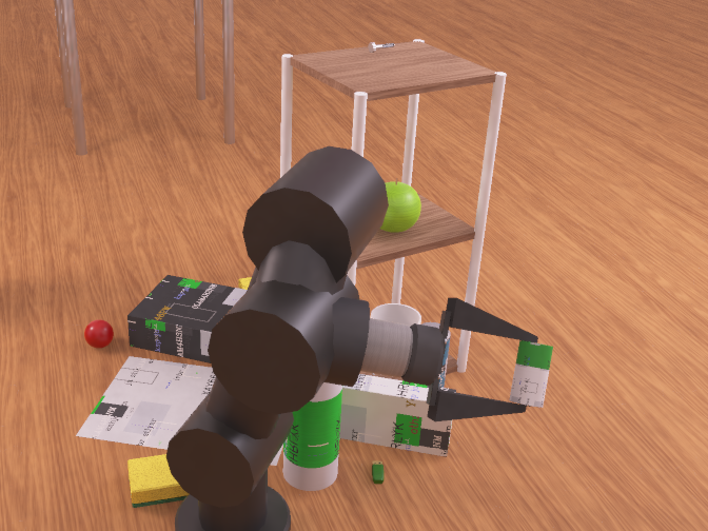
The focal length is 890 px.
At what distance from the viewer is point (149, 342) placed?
4.842 ft

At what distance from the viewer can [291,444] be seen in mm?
1184

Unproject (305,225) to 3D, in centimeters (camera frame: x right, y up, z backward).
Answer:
(-4.5, 3.7, -82.3)

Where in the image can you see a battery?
[531,374]

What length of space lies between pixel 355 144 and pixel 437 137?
1357mm

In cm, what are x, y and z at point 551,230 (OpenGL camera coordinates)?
(43.8, 7.8, -198.5)

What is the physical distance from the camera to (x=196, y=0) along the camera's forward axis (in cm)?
252.4

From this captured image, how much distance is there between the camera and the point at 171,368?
4.732ft

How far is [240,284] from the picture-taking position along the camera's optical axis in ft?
5.341

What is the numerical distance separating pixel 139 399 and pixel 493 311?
26.35 inches

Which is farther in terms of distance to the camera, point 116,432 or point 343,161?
point 116,432

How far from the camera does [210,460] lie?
0.998 meters

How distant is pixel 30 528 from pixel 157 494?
0.529ft

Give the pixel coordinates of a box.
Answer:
(392, 416)

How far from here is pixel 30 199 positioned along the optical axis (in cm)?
198.1

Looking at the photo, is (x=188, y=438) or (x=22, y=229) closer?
(x=188, y=438)

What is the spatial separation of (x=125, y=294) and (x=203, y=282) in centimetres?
17.3

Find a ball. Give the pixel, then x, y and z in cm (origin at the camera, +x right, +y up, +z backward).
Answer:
(98,333), at (-41.8, -11.1, -145.3)

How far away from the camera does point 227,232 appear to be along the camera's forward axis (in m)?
1.889
